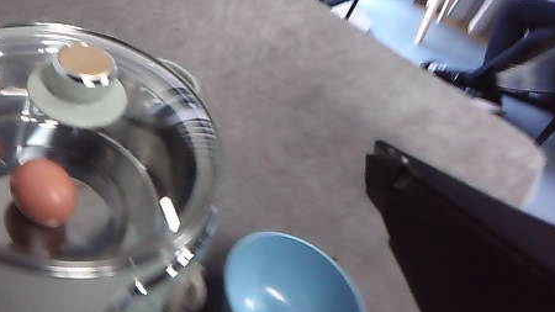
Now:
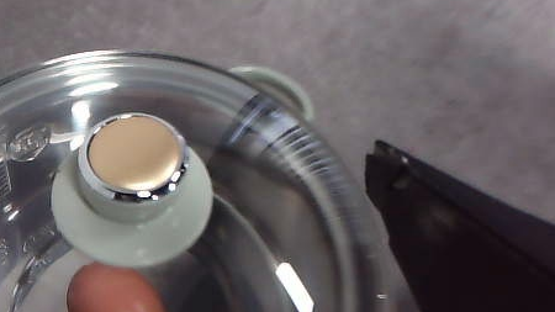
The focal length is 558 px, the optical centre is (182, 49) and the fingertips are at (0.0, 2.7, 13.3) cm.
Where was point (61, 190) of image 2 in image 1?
[33, 82]
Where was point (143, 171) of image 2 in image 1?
[88, 71]
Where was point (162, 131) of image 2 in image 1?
[104, 57]
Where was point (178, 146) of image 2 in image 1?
[111, 67]
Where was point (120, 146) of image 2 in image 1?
[79, 57]
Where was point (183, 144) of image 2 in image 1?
[114, 66]
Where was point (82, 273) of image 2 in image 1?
[24, 162]
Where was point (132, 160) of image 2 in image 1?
[84, 65]
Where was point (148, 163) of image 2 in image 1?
[92, 68]
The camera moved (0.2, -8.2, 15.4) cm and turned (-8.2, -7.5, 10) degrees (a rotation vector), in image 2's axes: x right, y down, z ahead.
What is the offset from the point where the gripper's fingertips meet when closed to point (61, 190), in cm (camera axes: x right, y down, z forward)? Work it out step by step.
In image 1: (33, 82)
Lens distortion: small
With the camera's turn undone = (33, 82) rotated by (8.2, 7.5, -10) degrees = (110, 21)
Disparity in y = 21 - 190 = -169 px
Pixels from centre = 21 - 49 = -28 px
Depth = (focal length * move down - pixels from centre * move ahead) / disparity = (558 * (-8.2) - (-28) * 15.4) / (-169) = (-4575.6 - (-431.2)) / (-169) = -4144.4 / (-169) = 24.5 cm
Right of the camera = (x - centre x) * depth / focal length = (61 - 182) * 24.5 / 558 = -5.3 cm
Down from the camera = (y - centre y) * depth / focal length = (190 - 49) * 24.5 / 558 = 6.2 cm
Offset = (right, down, depth) - fingertips = (-5.3, 6.2, 24.5) - (0.0, 2.7, 13.3) = (-5.3, 3.5, 11.2) cm
Would closing now pinch that exact spot? no
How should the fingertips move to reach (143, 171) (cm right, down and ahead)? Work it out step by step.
In image 1: (88, 71)
Lens distortion: small
With the camera's turn undone = (88, 71) rotated by (8.2, 7.5, -10) degrees = (160, 1)
Disparity in y = 1 - 171 = -170 px
Pixels from centre = 1 - 49 = -48 px
Depth = (focal length * move down - pixels from centre * move ahead) / disparity = (558 * (-8.2) - (-48) * 15.4) / (-170) = (-4575.6 - (-739.2)) / (-170) = -3836.4 / (-170) = 22.6 cm
Right of the camera = (x - centre x) * depth / focal length = (143 - 182) * 22.6 / 558 = -1.6 cm
Down from the camera = (y - centre y) * depth / focal length = (171 - 49) * 22.6 / 558 = 4.9 cm
Offset = (right, down, depth) - fingertips = (-1.6, 4.9, 22.6) - (0.0, 2.7, 13.3) = (-1.6, 2.2, 9.3) cm
Would closing now pinch that exact spot? no
